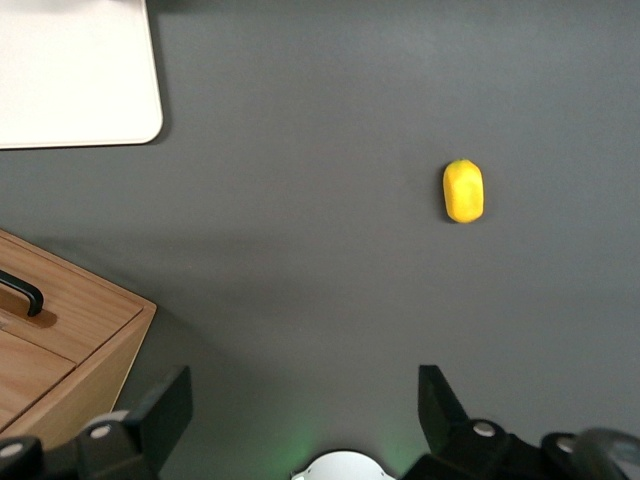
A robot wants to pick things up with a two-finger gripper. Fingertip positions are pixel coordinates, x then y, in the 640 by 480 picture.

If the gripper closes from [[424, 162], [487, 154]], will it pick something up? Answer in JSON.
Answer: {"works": false, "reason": "slips"}

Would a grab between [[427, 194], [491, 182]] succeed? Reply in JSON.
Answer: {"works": true}

